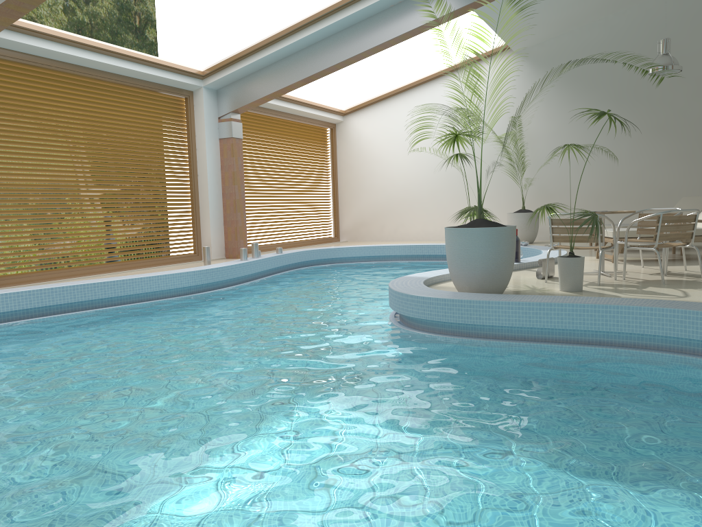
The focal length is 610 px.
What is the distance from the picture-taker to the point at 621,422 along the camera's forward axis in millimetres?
3050

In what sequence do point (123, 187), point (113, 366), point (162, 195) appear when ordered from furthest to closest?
point (162, 195)
point (123, 187)
point (113, 366)

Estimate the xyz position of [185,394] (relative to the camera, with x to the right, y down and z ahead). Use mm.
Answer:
(-1027, 810, 3770)

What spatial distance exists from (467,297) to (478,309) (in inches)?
6.7

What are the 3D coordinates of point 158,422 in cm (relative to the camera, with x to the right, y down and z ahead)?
(-104, 85, 327)

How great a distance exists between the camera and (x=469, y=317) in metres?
5.00

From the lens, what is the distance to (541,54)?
1313cm

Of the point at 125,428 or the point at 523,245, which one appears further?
the point at 523,245

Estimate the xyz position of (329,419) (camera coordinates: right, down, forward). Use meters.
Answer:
(-0.11, 0.83, 3.23)

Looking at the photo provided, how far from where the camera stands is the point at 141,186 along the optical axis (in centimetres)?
1002

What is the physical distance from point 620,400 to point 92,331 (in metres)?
4.75

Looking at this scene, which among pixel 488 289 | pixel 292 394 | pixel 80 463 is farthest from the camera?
pixel 488 289

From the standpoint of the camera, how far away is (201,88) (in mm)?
10675

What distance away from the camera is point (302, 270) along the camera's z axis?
11.2 m

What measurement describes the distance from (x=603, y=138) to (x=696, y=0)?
2.99 metres

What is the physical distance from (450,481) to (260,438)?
39.4 inches

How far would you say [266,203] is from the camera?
13.3 m

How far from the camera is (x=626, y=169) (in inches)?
496

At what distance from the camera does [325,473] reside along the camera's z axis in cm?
257

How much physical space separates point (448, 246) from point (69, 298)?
4.43 m

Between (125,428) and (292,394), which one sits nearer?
(125,428)

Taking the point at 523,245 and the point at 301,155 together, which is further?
the point at 301,155

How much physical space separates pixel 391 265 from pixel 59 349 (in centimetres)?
717
